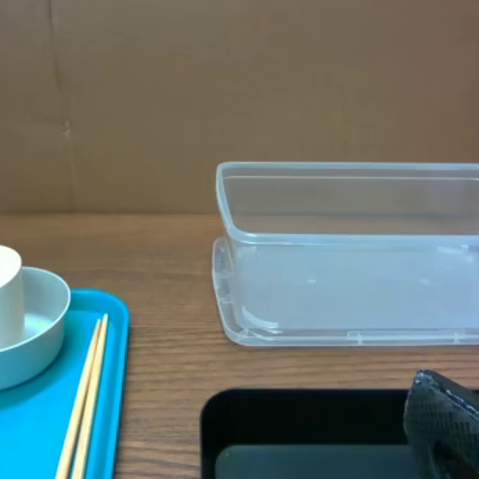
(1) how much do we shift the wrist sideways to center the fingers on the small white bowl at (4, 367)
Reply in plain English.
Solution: Measured left/right from the fingertips, the small white bowl at (4, 367) sits 5.3 inches left.
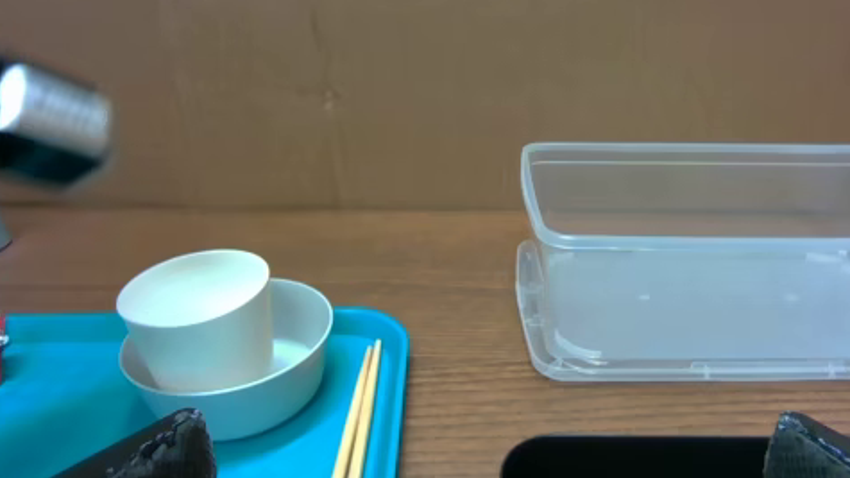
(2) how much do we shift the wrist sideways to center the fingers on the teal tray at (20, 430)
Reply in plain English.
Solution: Measured left/right from the fingertips, the teal tray at (20, 430) sits 10.9 inches left.
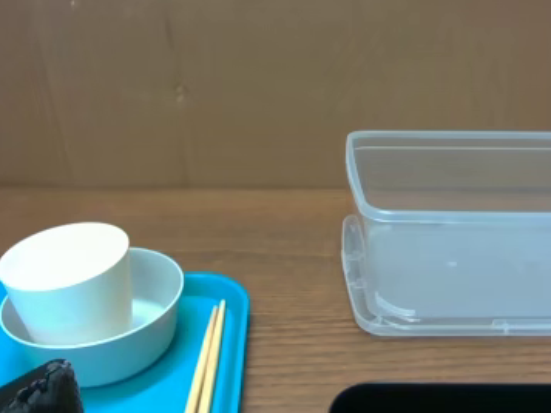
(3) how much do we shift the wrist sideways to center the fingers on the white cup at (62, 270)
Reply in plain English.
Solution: Measured left/right from the fingertips, the white cup at (62, 270) sits 6.3 inches left.
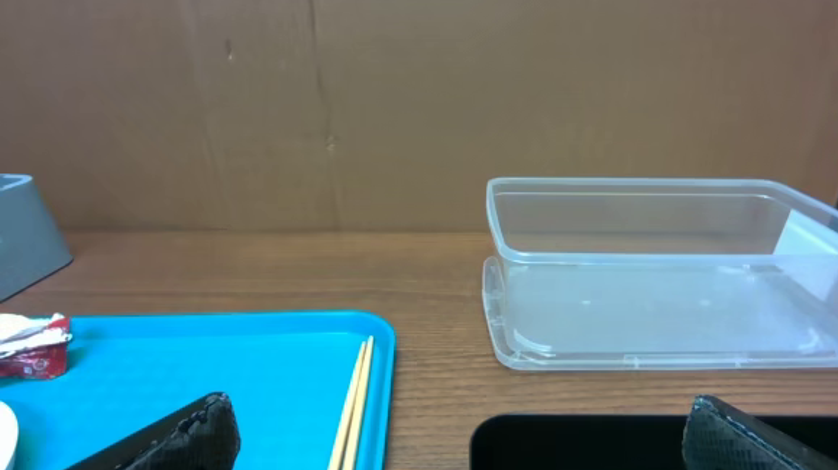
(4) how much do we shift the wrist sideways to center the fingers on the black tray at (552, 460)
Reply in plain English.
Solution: Measured left/right from the fingertips, the black tray at (552, 460) sits 2.2 inches right.
